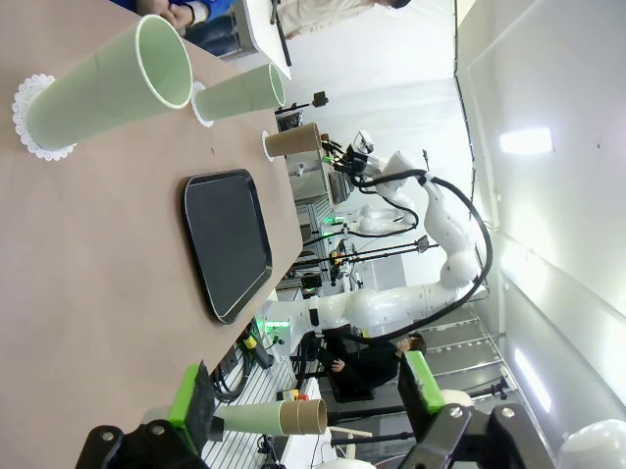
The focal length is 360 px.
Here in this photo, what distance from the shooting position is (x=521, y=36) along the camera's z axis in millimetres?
2525

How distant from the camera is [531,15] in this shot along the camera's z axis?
2.260 metres

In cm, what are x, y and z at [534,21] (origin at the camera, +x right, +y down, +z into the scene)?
(191.7, -185.1, 225.1)

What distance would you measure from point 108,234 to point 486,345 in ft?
15.592

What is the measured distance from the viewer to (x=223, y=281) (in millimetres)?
656

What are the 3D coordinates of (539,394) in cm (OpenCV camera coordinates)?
(255.6, 178.6, 314.7)

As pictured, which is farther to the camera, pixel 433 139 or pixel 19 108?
pixel 433 139

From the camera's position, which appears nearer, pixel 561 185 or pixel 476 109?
pixel 561 185

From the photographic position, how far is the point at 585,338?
2351 mm

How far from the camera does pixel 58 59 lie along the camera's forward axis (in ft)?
0.940

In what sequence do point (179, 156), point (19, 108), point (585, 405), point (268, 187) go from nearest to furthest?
1. point (19, 108)
2. point (179, 156)
3. point (268, 187)
4. point (585, 405)

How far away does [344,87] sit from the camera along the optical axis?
3355 millimetres

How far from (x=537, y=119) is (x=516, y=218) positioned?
116.6cm

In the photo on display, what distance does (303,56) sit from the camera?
3.176m

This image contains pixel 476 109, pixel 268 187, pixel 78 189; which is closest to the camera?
pixel 78 189

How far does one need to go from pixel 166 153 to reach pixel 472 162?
3957 mm

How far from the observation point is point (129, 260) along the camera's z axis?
389 millimetres

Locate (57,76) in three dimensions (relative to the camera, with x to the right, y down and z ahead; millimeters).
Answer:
(-275, -174, 287)

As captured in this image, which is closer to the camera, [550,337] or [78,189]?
[78,189]

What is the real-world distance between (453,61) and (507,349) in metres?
3.511

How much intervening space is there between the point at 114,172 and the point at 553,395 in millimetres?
4082

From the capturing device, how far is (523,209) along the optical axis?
10.746ft

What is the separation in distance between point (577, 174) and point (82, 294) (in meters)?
3.154
